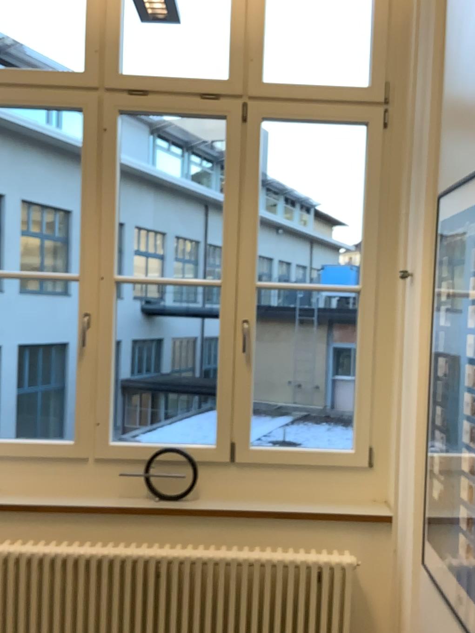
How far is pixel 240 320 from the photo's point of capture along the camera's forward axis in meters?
3.24

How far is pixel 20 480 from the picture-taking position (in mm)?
3268

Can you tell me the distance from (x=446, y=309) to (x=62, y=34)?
3.22m

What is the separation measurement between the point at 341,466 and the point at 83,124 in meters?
1.88

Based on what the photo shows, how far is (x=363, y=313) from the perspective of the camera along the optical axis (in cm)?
331

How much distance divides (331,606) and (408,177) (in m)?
1.76

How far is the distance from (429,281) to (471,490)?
814 mm

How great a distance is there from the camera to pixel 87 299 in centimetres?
331

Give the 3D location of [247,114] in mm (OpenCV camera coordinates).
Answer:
(45, -882, 3291)

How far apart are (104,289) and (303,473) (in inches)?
47.2

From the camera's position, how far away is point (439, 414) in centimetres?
237

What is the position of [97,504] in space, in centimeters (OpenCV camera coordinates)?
(-59, 80, 319)

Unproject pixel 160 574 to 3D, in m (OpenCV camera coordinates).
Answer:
(-0.31, 1.03, 2.99)

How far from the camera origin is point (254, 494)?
3.22 meters

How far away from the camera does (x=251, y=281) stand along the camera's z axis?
326 centimetres

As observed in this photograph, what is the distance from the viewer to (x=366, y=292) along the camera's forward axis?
130 inches

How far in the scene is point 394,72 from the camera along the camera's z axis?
3207 mm
